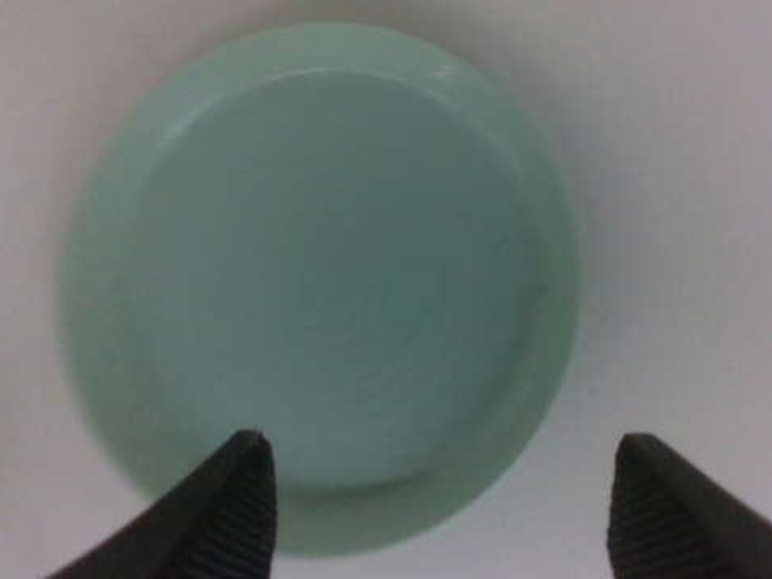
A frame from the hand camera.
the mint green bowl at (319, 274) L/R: left
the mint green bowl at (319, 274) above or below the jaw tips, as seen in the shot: above
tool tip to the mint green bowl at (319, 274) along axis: 160 millimeters
